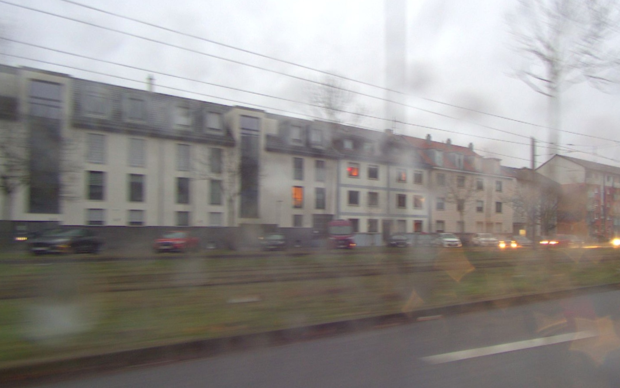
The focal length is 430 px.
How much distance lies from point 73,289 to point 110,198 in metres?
29.1

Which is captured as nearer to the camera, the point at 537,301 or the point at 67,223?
the point at 537,301

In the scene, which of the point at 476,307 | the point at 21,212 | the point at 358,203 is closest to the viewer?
the point at 476,307

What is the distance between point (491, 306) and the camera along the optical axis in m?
7.72

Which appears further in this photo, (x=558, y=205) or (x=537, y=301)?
(x=558, y=205)

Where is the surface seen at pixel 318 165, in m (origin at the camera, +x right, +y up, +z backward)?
(1.03, 2.86, -46.13)

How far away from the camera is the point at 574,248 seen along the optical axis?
2920cm

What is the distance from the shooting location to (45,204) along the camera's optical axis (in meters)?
33.0

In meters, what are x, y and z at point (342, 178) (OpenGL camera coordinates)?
(3.69, 1.69, -47.61)

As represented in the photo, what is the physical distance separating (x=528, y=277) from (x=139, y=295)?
9.29 metres

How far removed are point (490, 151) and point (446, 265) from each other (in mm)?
16133

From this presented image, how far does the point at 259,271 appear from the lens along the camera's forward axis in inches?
472

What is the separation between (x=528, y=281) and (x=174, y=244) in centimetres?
2172

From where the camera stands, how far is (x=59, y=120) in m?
33.7

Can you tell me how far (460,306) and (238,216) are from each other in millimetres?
34496

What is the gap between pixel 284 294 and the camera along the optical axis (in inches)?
299

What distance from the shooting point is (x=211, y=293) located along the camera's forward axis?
24.8 feet

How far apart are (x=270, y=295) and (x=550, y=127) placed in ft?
29.8

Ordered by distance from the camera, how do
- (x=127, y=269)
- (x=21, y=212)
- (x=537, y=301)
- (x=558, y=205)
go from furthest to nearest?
(x=21, y=212) > (x=127, y=269) > (x=558, y=205) > (x=537, y=301)

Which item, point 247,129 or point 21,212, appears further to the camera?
point 247,129

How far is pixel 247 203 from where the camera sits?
4142 cm

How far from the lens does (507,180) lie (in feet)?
212

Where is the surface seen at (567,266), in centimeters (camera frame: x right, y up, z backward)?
(858, -231, -1369)
